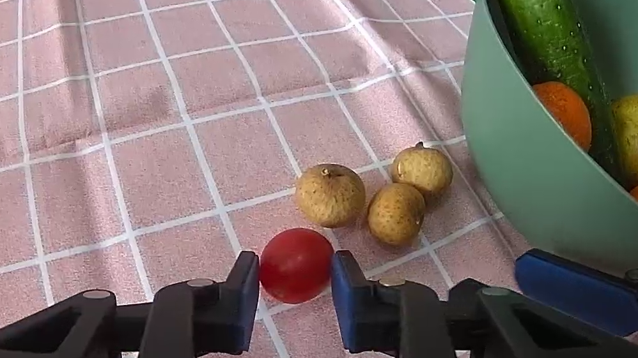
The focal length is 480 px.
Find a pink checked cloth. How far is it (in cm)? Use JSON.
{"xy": [50, 90], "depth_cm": 21.0}
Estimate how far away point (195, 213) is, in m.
0.19
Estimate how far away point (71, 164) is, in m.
0.19
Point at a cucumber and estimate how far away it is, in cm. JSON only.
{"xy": [544, 24], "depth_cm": 18.3}
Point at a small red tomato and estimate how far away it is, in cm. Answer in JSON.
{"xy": [296, 258], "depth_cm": 16.2}
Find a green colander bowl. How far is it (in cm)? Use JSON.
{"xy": [552, 191], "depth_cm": 15.7}
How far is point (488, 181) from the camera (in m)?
0.20
